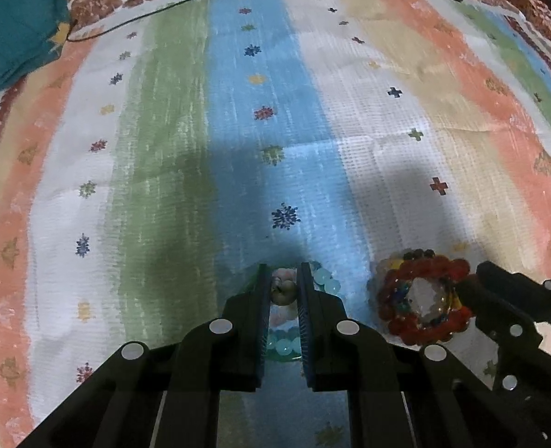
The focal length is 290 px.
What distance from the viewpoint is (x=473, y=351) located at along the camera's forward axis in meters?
0.174

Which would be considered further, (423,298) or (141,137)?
(141,137)

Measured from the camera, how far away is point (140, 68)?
31.1 centimetres

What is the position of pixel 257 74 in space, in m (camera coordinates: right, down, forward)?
(-0.021, -0.169, 0.293)

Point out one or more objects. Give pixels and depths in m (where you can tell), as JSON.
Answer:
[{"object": "red bracelets", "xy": [421, 298]}, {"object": "striped cloth", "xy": [324, 106], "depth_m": 0.268}]

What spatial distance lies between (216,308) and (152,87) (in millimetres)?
265

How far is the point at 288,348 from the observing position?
0.618ft

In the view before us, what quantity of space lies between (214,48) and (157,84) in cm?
9.1

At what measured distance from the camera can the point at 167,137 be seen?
263mm

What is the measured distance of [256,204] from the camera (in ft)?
0.768

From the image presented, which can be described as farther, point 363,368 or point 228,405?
point 228,405

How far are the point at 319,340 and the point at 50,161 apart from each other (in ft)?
1.162

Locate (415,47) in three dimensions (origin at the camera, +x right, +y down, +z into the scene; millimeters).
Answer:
(199, -247, 312)

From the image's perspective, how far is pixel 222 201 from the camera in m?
0.236

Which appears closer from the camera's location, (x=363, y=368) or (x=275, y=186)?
(x=363, y=368)

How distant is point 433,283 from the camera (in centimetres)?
19.9

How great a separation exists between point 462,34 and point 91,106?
600 millimetres

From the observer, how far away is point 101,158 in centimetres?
25.6
